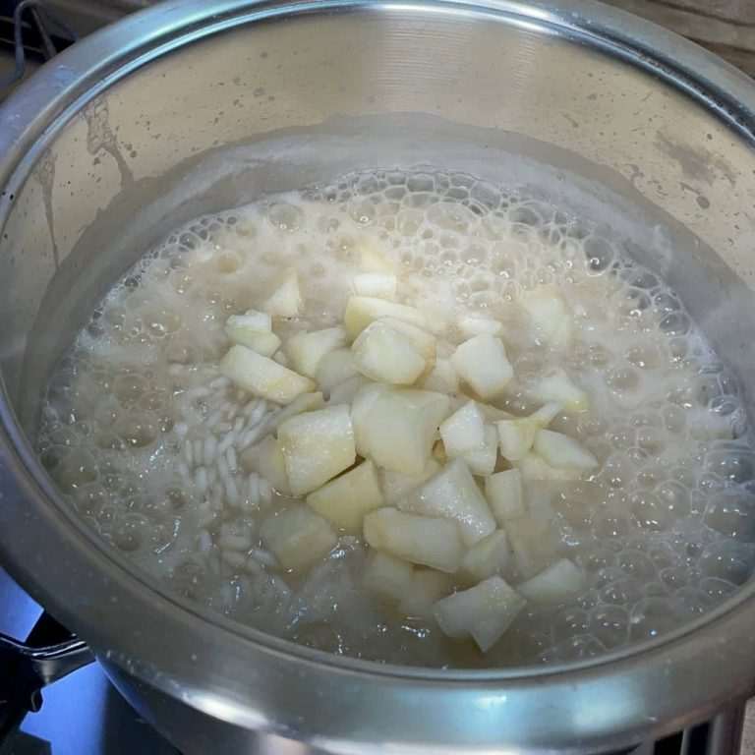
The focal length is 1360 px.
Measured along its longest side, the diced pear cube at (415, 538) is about 0.025 m.
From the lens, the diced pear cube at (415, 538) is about 0.326 m away.
